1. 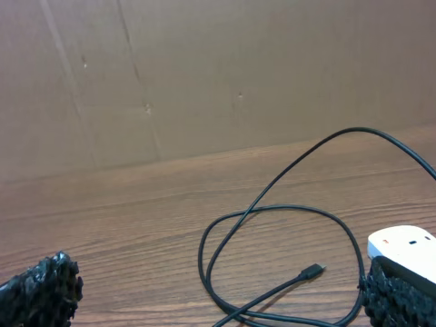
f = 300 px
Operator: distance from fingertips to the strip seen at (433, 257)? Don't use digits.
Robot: Twenty-three centimetres.
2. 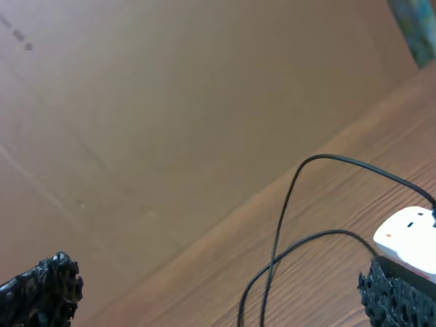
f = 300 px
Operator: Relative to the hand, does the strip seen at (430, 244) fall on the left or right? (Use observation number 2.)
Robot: Right.
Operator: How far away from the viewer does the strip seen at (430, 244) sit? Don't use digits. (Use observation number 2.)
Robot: Twenty-six centimetres.
